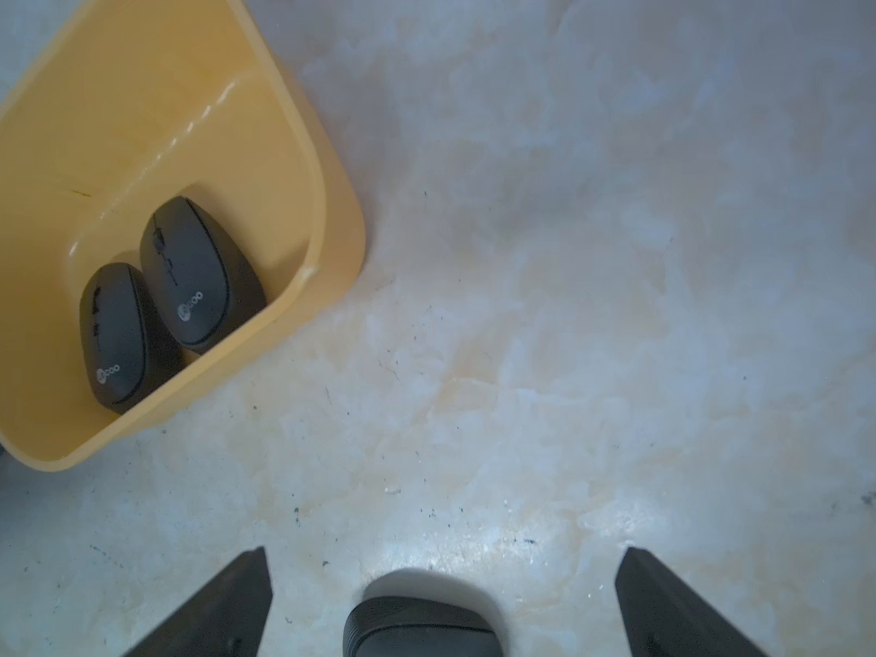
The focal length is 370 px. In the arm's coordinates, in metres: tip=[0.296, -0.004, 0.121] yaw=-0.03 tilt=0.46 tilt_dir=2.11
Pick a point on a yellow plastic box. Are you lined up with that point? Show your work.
Yellow plastic box: at (156, 105)
Spot straight below the gripper: (501, 426)
Offset right in the image ≈ -0.198 m
Offset up in the image ≈ 0.167 m
Image right, in the arm's axes = (cos(yaw), sin(yaw)) = (cos(-0.03), sin(-0.03)) = (1.000, -0.030)
Image up, in the arm's axes = (-sin(yaw), cos(yaw)) = (0.030, 1.000)
Move = offset right * image right + offset up * image up = -0.198 * (1.000, -0.030) + 0.167 * (0.030, 1.000) = (-0.193, 0.173) m
Target = tip + move = (0.296, -0.004) + (-0.193, 0.173) = (0.103, 0.169) m
Distance to move = sqrt((-0.193)^2 + 0.173^2) = 0.259 m
Lined up (within 0.02 m)? 0.259 >= 0.02, so no
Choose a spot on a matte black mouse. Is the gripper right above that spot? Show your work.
Matte black mouse: at (203, 283)
Spot straight below the gripper: (501, 426)
Offset right in the image ≈ -0.159 m
Offset up in the image ≈ 0.071 m
Image right, in the arm's axes = (cos(yaw), sin(yaw)) = (cos(-0.03), sin(-0.03)) = (1.000, -0.030)
Image up, in the arm's axes = (-sin(yaw), cos(yaw)) = (0.030, 1.000)
Move = offset right * image right + offset up * image up = -0.159 * (1.000, -0.030) + 0.071 * (0.030, 1.000) = (-0.157, 0.076) m
Target = tip + move = (0.296, -0.004) + (-0.157, 0.076) = (0.139, 0.072) m
Distance to move = sqrt((-0.157)^2 + 0.076^2) = 0.174 m
Lined up (within 0.02 m)? 0.174 >= 0.02, so no
